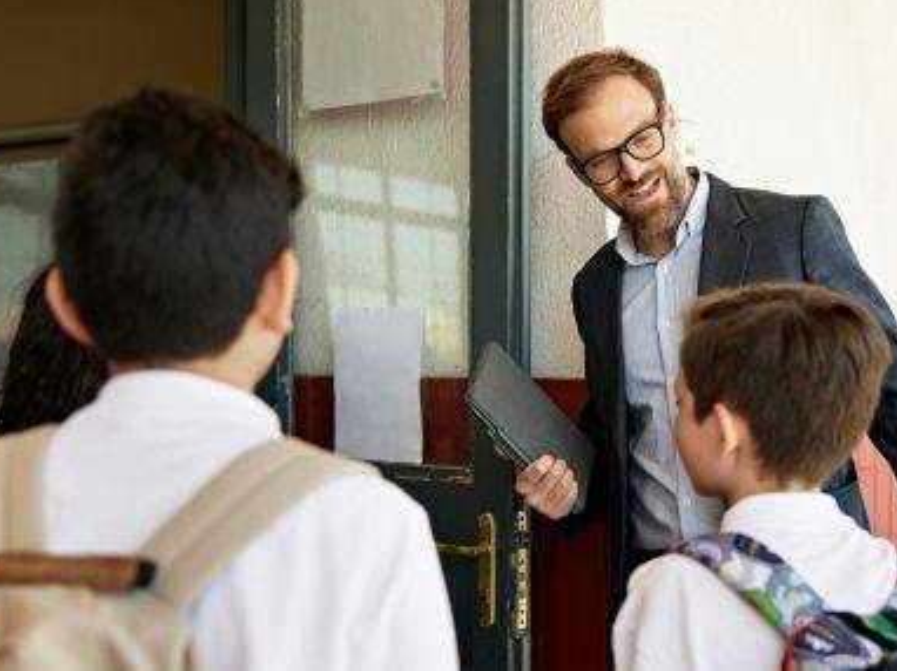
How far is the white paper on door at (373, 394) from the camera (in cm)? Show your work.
Opposite edges: (378, 307), (378, 461)
Actual size ≈ 30.7 cm
Size in pixels = 461 − 307 = 154 px
Focal length ≈ 1400 px
Distance = focal length × actual size / size in pixels = 1400 × 30.7 / 154 = 279.1 cm
